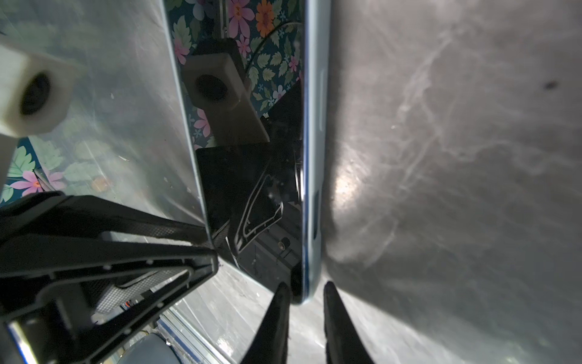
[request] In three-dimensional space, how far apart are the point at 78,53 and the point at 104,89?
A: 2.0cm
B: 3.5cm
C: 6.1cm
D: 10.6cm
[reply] B
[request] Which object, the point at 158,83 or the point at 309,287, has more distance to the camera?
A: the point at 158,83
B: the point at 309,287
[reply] A
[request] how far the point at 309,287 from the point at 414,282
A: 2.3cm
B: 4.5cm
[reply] B
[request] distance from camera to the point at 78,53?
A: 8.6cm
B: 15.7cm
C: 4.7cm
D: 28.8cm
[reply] B
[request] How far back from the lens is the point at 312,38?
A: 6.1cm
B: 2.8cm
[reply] A
